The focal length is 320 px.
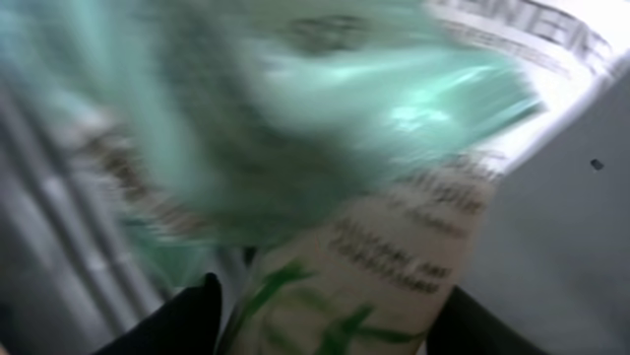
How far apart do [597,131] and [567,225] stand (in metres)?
0.031

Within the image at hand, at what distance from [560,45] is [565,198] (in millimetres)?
47

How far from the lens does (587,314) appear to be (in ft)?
0.376

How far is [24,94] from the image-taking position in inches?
3.55

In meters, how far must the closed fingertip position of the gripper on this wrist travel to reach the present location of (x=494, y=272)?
0.065

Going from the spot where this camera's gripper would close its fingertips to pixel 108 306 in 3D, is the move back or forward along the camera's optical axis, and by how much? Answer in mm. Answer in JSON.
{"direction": "forward", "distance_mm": 19}

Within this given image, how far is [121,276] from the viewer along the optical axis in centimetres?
10.8

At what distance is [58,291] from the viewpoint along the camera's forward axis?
11.0 cm

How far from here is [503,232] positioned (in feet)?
0.350

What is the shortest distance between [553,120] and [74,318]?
0.567ft

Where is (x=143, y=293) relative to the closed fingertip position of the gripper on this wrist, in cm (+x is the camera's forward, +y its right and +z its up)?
(1.5, -5.9, -0.6)

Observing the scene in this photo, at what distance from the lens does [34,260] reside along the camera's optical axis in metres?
0.104

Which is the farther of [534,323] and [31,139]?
[534,323]

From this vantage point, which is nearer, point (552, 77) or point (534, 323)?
point (552, 77)

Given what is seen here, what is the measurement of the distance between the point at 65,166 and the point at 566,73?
148 millimetres

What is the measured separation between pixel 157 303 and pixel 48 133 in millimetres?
64

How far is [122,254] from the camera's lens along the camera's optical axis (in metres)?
0.104

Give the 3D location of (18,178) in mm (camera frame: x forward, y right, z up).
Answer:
(97, -92, 0)

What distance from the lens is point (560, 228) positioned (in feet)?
0.346

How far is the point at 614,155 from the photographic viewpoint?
0.098m

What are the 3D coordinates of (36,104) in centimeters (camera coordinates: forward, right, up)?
(9.0, -8.0, 2.1)

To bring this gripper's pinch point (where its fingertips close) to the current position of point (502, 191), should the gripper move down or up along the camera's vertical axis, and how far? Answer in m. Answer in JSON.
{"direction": "up", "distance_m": 0.029}

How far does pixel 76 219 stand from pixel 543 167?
0.487 ft

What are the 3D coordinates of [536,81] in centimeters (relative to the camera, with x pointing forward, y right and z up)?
(9.0, 6.3, 2.8)
